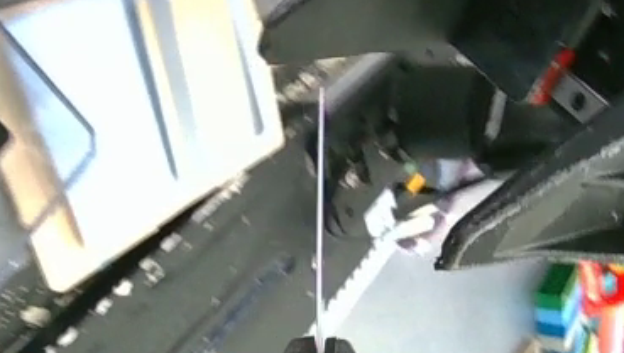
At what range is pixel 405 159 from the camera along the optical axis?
1.613 ft

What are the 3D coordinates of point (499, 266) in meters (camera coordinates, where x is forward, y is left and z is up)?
(0.686, -0.178, -0.086)

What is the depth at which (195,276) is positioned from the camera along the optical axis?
1.166 feet

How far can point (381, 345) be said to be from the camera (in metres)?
0.509

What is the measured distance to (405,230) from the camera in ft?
1.693

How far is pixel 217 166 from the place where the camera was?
0.358 metres

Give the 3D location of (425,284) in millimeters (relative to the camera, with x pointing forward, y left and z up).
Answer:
(561, -88, -84)

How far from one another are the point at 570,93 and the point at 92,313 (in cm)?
20.8

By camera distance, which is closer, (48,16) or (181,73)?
(48,16)

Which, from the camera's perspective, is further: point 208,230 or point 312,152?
point 312,152

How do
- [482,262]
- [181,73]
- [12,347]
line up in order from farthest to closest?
[181,73]
[12,347]
[482,262]

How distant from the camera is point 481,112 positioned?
43.5 cm

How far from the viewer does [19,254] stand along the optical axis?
10.97 inches

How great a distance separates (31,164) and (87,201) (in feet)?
0.093

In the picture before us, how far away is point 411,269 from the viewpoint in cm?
53.8

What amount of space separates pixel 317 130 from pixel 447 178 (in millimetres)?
138

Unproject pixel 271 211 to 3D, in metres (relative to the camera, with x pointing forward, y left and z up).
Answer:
(0.401, 0.022, -0.020)

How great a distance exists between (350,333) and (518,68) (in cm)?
28.6

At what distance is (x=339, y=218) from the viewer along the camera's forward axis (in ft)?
1.455

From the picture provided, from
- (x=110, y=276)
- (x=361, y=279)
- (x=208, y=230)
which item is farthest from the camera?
(x=361, y=279)

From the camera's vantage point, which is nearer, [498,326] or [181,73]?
[181,73]

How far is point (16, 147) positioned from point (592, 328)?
30.47 inches

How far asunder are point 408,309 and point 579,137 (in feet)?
1.290
